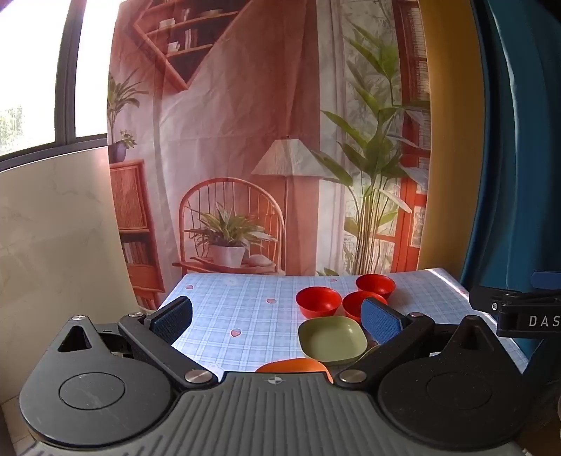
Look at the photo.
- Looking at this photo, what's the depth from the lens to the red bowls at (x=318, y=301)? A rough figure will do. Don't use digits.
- six hundred fifty-nine millimetres
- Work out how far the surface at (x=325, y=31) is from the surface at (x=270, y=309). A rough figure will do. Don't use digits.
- eight hundred thirty-one millimetres
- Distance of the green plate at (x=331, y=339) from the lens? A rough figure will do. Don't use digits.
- five hundred forty-two millimetres
